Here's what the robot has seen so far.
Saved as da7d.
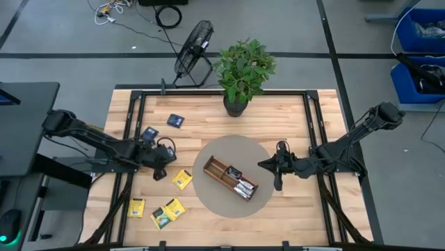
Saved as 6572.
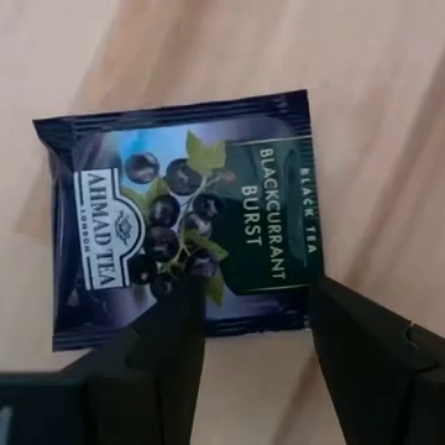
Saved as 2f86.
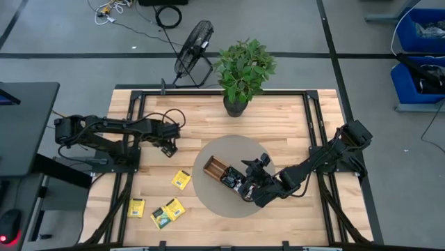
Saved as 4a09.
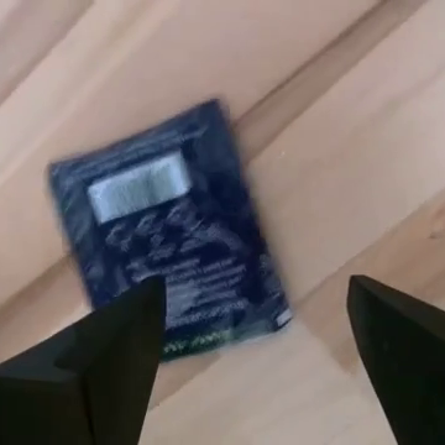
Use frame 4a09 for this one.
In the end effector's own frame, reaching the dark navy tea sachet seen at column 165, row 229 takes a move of 1.1 inches left, 0.4 inches up and 0.9 inches forward.
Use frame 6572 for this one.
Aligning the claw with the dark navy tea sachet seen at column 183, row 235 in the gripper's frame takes 0.8 inches left and 0.6 inches up.
